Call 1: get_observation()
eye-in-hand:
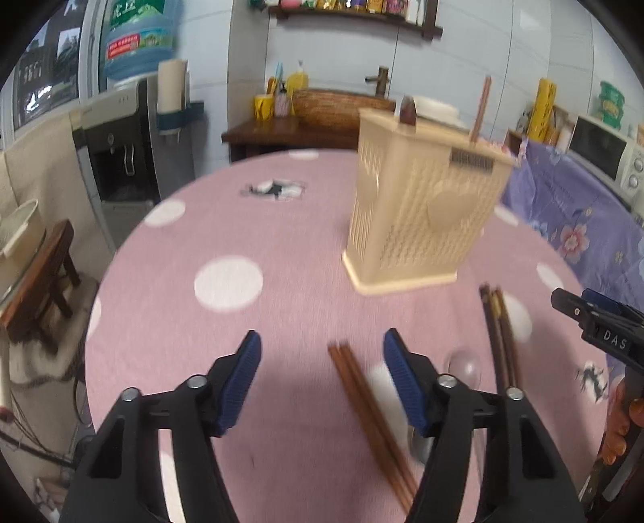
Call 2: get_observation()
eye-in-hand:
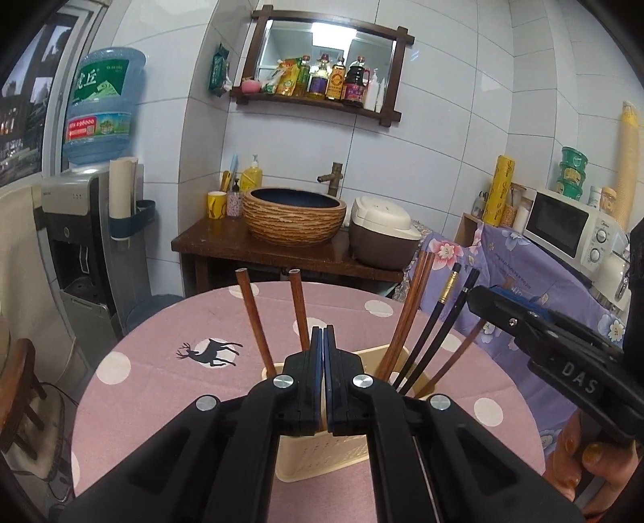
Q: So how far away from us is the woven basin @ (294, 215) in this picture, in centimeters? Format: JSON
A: {"result_cm": 72.9}
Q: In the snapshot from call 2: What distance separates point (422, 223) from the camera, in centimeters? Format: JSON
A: {"result_cm": 120.7}
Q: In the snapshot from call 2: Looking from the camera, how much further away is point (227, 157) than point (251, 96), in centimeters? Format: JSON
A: {"result_cm": 16.7}
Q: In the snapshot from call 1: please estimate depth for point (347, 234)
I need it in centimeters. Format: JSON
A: {"result_cm": 30.5}
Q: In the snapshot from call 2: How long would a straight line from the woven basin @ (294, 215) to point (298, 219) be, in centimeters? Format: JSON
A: {"result_cm": 1.5}
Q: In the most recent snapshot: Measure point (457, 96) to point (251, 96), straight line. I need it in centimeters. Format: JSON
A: {"result_cm": 100.4}
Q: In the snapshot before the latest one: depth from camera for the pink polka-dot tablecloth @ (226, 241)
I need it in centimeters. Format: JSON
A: {"result_cm": 27.4}
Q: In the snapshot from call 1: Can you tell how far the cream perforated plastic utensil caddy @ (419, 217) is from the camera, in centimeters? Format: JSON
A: {"result_cm": 18.0}
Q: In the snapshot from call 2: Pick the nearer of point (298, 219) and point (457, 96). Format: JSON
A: {"result": "point (298, 219)"}
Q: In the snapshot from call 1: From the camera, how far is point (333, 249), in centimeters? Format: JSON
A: {"result_cm": 28.0}
